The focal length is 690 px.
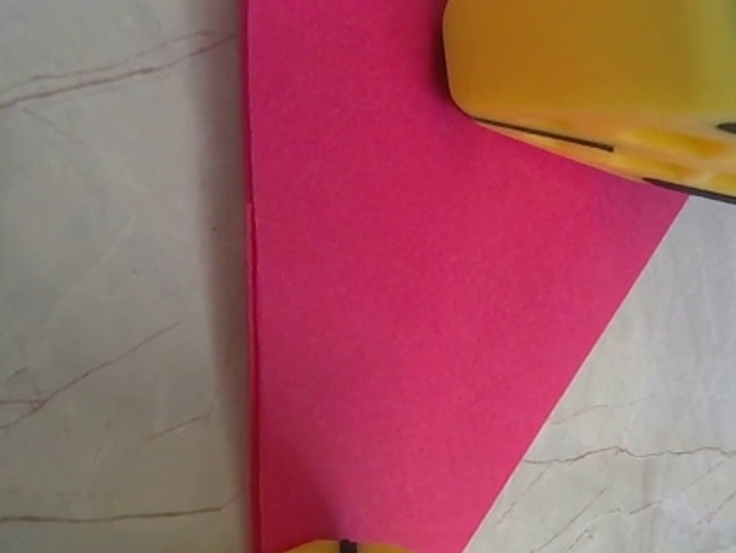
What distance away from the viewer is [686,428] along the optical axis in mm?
148

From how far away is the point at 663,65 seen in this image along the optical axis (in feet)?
0.223

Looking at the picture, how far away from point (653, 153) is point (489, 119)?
21mm

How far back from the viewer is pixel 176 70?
0.244 ft

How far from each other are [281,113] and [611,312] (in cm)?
7.5

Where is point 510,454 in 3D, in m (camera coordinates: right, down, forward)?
(0.024, 0.030, 0.114)

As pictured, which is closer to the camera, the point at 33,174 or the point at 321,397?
the point at 33,174

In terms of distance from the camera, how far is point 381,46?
90mm

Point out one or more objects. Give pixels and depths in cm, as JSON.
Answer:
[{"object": "paper", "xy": [390, 287], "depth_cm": 9.4}]

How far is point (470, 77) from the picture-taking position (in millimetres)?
89

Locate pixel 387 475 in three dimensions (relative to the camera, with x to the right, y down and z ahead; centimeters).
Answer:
(0.3, 2.9, 9.7)

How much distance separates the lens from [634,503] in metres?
0.139

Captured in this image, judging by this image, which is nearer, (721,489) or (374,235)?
(374,235)

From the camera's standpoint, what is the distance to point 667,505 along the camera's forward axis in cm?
14.7

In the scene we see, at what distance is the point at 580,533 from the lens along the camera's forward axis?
5.06 inches

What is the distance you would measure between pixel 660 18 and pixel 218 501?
0.071 meters

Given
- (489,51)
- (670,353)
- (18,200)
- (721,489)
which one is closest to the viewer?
(18,200)
